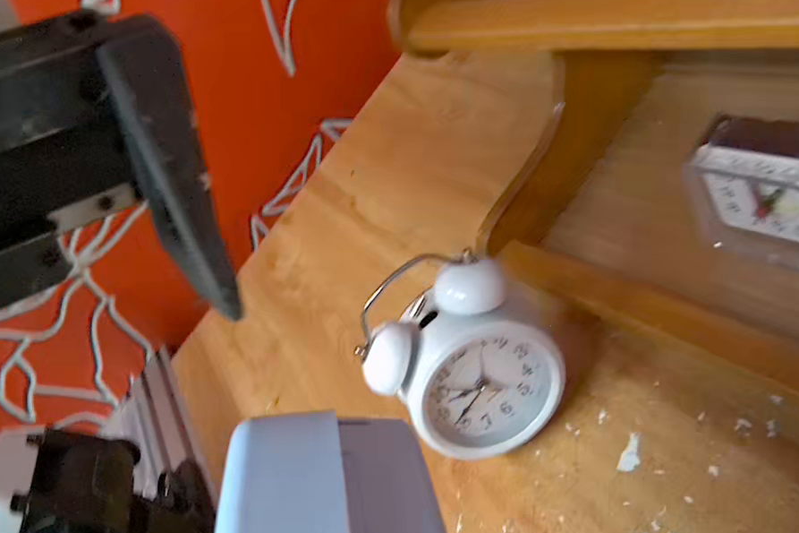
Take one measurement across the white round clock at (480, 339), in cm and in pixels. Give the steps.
True size ≈ 7.6 cm
Endpoints: (403, 400), (527, 304)
Size in the image = √((527 - 403)² + (400 - 304)²) = 157 px
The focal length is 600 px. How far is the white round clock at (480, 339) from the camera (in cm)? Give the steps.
Distance = focal length · true size / size in the image = 600 · 7.6 / 157 = 29.0 cm
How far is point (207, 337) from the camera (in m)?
0.674
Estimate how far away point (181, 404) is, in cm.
64.2
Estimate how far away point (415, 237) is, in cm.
50.1
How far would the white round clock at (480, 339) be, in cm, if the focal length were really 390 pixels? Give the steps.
Distance = focal length · true size / size in the image = 390 · 7.6 / 157 = 18.9 cm
